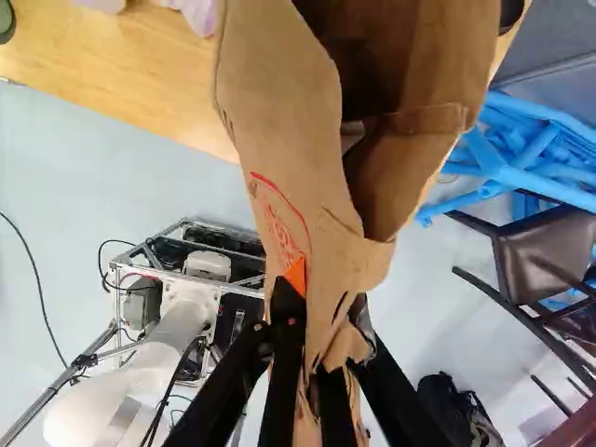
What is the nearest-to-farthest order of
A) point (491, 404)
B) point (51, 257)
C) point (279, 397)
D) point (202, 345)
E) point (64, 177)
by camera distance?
point (279, 397)
point (202, 345)
point (64, 177)
point (51, 257)
point (491, 404)

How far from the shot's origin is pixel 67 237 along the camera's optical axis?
123.6cm

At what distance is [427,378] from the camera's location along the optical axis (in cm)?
175.9

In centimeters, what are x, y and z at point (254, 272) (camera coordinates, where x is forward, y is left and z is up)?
(94.3, 22.1, -16.4)

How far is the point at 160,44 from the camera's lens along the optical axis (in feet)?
1.329

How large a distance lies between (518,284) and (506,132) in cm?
68.1

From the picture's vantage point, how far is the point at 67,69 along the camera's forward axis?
0.419 meters

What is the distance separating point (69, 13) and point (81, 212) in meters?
1.150

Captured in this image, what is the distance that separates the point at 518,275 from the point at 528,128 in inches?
26.27

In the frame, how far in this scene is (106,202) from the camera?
117.7 cm

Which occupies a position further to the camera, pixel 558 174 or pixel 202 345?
pixel 558 174

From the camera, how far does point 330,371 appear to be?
0.100 meters

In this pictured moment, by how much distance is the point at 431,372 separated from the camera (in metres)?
1.775

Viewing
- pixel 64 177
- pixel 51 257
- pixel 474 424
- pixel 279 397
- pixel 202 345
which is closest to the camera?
pixel 279 397

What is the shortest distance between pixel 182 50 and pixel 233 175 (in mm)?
768

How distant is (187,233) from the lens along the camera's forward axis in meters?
1.083

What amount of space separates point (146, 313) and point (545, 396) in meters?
3.366

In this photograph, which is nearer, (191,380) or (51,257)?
(191,380)

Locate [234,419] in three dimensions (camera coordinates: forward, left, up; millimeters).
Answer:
(100, 33, -84)

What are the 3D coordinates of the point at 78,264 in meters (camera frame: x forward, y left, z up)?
(1.297, 1.359, -0.179)

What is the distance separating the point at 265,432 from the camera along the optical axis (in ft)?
0.260

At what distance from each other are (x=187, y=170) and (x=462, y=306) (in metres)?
1.938

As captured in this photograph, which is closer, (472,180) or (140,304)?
(140,304)
